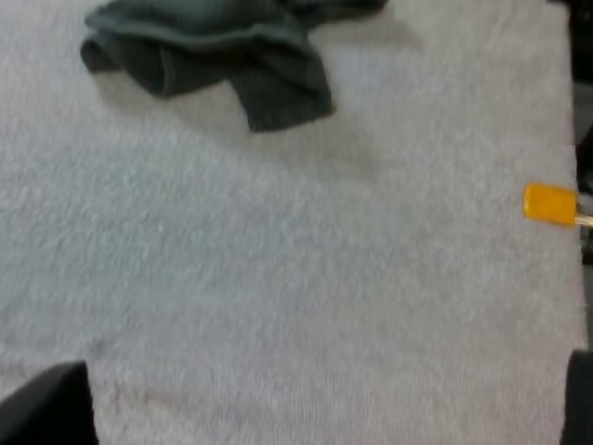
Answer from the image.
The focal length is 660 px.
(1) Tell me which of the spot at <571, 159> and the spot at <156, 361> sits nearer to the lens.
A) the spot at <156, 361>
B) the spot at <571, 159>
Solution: A)
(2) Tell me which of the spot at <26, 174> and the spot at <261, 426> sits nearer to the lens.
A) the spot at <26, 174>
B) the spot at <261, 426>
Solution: B)
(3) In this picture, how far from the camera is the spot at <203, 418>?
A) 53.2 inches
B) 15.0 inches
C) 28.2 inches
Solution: B)
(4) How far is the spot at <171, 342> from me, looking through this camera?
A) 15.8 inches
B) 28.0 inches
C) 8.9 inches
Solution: A)
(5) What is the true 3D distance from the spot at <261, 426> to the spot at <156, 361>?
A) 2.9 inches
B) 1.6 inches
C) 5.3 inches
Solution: A)
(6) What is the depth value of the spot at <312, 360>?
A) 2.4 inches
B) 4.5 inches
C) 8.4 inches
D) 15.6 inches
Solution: D)
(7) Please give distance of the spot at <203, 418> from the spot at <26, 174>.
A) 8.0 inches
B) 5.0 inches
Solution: A)
